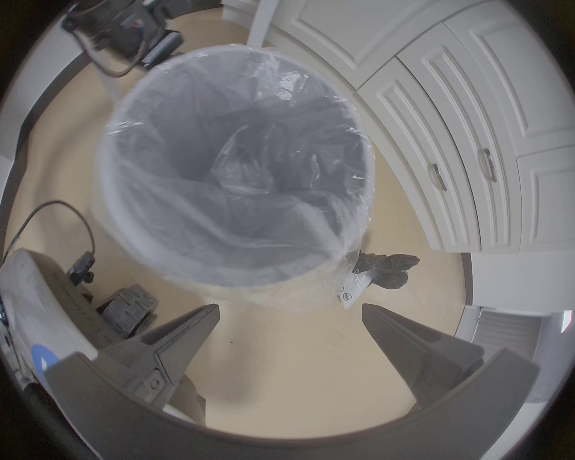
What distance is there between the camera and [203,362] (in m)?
0.258

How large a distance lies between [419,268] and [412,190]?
0.353 meters

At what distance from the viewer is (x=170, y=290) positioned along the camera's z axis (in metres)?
0.255

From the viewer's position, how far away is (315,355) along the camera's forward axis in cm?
35.5

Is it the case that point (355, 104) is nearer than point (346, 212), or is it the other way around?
point (346, 212)

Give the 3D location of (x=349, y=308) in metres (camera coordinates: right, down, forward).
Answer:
(0.180, 0.228, 0.404)

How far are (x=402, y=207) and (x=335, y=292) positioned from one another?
1.472 feet

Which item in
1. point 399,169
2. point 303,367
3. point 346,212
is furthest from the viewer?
point 399,169

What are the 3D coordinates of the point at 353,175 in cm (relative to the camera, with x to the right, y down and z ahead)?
(6.6, -5.4, 14.3)

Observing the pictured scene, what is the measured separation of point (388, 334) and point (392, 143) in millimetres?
615

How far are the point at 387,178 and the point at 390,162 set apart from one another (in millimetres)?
72

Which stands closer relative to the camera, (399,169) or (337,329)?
(337,329)

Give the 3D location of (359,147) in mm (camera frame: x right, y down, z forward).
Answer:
(75, -85, 141)

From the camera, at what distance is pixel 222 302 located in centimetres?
29.1

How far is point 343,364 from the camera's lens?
38.8cm

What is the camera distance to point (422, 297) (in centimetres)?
58.2

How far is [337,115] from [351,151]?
47mm

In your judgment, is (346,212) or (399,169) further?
(399,169)

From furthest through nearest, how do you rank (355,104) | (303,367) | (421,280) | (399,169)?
(421,280)
(399,169)
(355,104)
(303,367)

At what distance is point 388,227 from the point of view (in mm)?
490

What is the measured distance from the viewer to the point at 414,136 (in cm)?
36.3

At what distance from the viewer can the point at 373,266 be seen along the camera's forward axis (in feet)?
1.057

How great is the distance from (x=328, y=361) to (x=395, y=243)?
0.455 meters
